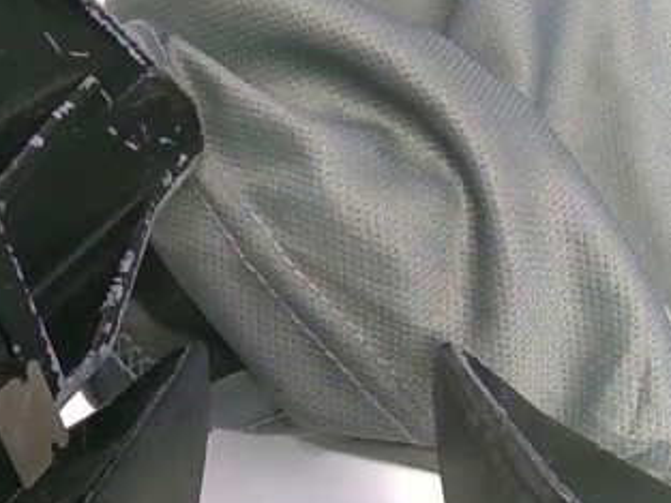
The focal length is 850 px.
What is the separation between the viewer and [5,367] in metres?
0.075

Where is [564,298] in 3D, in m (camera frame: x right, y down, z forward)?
(0.043, 0.009, 0.157)

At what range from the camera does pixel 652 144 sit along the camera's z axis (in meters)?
0.176

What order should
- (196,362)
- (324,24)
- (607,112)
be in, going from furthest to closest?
(607,112) → (324,24) → (196,362)

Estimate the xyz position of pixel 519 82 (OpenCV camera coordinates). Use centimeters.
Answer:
(3.6, -3.3, 16.7)

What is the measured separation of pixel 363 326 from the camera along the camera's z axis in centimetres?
15.4

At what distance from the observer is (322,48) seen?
0.158 metres

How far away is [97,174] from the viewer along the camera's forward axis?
0.121 metres

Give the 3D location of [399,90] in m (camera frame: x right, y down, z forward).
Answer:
(0.012, -0.030, 0.158)

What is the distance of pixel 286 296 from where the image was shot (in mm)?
154

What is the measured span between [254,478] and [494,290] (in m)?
0.064

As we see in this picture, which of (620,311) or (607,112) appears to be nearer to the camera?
(620,311)

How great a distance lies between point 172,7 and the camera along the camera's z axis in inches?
6.42

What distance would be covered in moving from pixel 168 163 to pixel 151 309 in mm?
45

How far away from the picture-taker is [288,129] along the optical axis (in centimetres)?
15.2

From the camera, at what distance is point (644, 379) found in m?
0.154

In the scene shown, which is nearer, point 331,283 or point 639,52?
point 331,283

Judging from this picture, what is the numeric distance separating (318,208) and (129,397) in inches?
2.02

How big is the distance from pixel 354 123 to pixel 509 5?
38 mm

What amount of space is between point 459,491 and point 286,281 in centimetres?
5.1

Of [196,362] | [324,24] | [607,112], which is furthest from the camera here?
[607,112]

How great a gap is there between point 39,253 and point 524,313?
88mm
